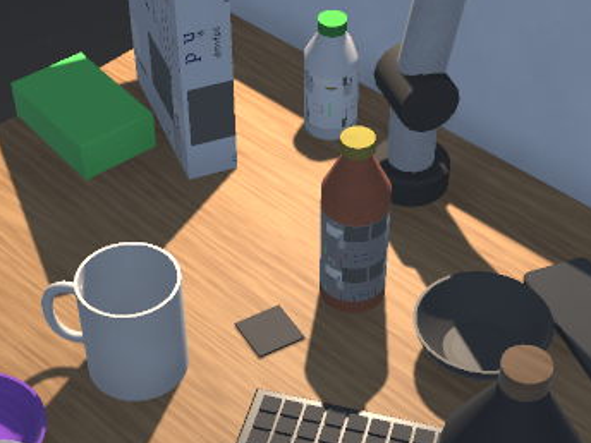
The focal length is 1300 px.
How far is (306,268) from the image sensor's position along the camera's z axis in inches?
49.15

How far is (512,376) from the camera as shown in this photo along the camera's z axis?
74.0 cm

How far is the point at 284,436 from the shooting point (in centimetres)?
107.7

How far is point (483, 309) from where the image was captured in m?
1.19

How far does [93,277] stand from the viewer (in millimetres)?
1122

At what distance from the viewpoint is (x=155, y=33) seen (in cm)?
131.7

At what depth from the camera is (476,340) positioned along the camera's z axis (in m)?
1.17
